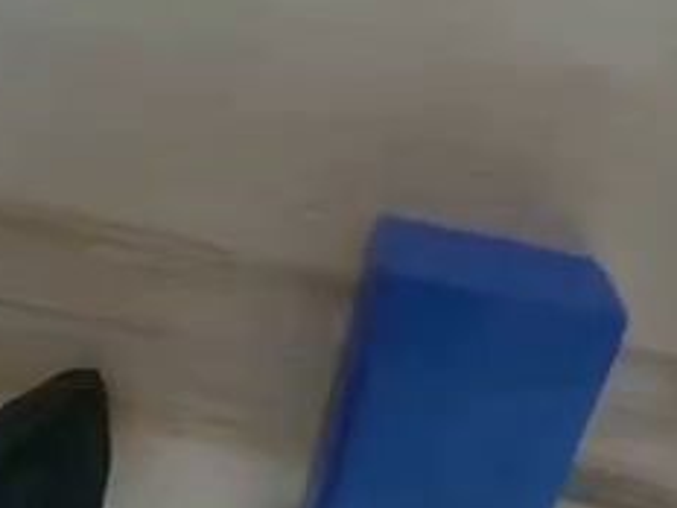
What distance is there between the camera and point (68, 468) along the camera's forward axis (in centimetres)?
9.4

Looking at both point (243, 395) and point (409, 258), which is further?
point (243, 395)

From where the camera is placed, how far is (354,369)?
93 mm

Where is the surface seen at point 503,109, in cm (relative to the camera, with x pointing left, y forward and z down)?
(-1.7, 9.6, -1.5)

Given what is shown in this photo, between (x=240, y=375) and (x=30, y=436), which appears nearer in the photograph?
(x=30, y=436)

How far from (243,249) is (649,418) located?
0.051m

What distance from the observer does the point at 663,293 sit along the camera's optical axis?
104mm

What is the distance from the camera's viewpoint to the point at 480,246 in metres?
0.096

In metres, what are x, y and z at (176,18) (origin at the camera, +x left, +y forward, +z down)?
(0.016, 0.095, -0.023)

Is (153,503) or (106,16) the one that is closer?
(106,16)

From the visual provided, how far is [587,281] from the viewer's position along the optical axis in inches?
3.64

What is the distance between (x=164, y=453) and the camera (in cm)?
11.7

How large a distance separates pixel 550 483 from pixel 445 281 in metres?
0.025

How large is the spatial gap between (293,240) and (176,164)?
15 millimetres

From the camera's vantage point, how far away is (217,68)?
9.7cm

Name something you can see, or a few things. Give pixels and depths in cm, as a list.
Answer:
- blue block [445, 503]: 9.7 cm

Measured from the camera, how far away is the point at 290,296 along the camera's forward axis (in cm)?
10.7
